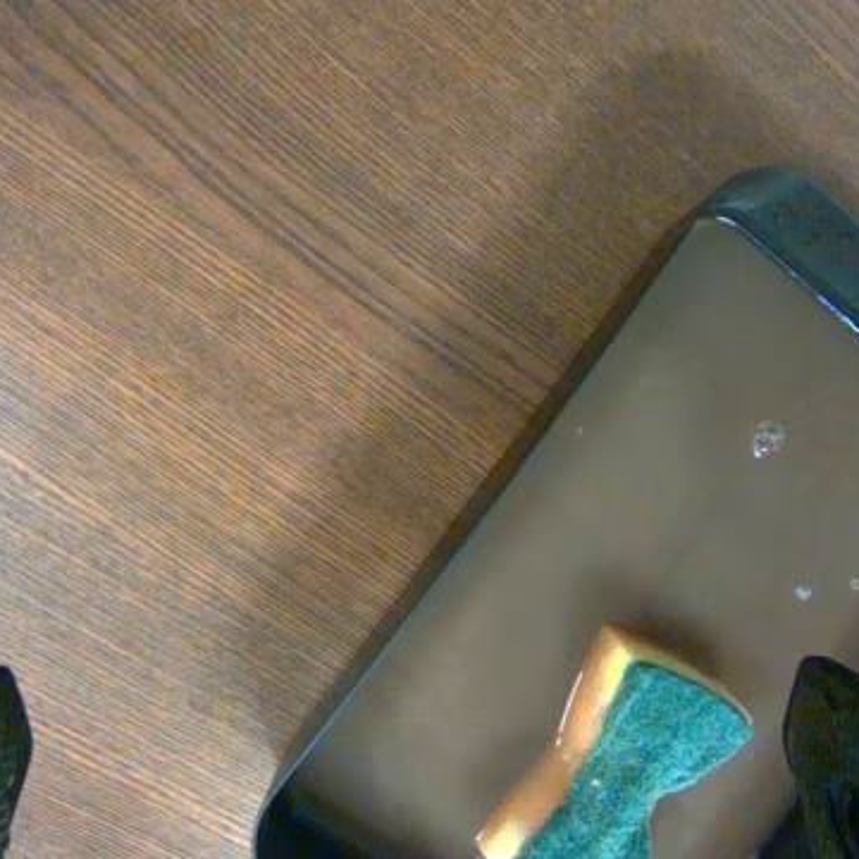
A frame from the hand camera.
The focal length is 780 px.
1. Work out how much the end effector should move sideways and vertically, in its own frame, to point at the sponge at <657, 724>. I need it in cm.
In the end effector's frame, pointing the fingers straight at the sponge at <657, 724> calls for a shift of 8.1 centimetres to the right and 12.5 centimetres down.
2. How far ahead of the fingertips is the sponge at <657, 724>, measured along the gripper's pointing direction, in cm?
11.4 centimetres more.
